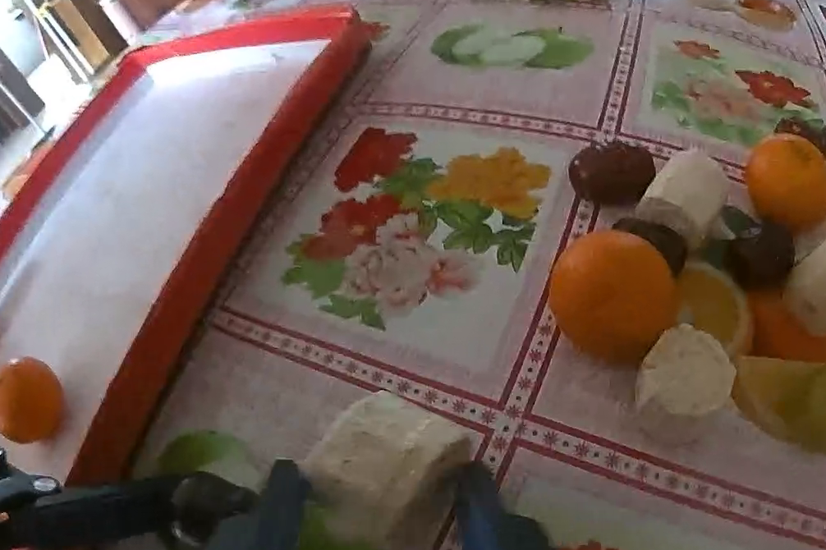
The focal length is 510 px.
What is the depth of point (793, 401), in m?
0.110
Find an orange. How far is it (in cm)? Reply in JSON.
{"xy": [612, 299], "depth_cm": 11.6}
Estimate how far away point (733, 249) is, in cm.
12.8
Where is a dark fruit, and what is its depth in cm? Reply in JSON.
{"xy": [667, 240], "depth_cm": 13.2}
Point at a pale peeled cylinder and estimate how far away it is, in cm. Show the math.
Pixel: (384, 455)
Edges: (328, 512), (430, 413)
Size in pixels = sqrt((430 - 328)^2 + (512 - 413)^2) = 142 px
Actual size: about 3.3 cm
Depth = focal length * actual size / size in pixels = 510 * 3.3 / 142 = 11.9 cm
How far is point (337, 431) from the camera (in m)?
0.115
